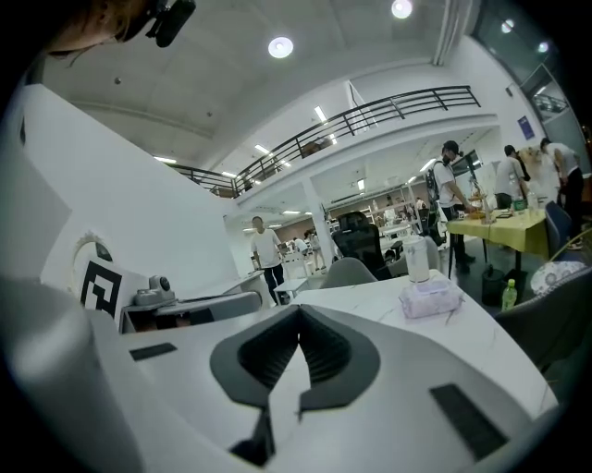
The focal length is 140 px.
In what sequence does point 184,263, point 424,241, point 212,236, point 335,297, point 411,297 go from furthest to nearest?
point 212,236 → point 184,263 → point 335,297 → point 424,241 → point 411,297

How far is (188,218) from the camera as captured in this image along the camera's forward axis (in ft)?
4.953

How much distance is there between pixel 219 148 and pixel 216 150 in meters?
0.180

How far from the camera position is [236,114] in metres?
3.294

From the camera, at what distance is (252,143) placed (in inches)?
201.78

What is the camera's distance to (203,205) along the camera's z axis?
1837mm

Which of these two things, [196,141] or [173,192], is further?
[196,141]

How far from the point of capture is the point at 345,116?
287.1cm

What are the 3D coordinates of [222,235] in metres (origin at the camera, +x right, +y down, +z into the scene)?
(-1.210, -0.015, 2.054)

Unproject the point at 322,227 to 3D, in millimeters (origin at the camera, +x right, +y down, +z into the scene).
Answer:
(553, -196, 3241)

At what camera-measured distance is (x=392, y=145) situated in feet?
7.959

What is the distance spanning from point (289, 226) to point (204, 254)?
586.6 cm

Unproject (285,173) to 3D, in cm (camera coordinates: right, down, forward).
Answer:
(-34.9, -163.9, 344.1)

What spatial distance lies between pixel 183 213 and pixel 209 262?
717 millimetres

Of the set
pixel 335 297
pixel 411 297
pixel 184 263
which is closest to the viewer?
pixel 411 297

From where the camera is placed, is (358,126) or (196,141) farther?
(196,141)

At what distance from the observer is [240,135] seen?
4.083 meters

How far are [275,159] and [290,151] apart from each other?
0.581 metres

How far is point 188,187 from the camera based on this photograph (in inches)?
63.39

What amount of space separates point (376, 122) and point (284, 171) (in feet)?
8.678

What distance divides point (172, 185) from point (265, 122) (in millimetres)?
4067

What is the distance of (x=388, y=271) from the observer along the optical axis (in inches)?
43.30
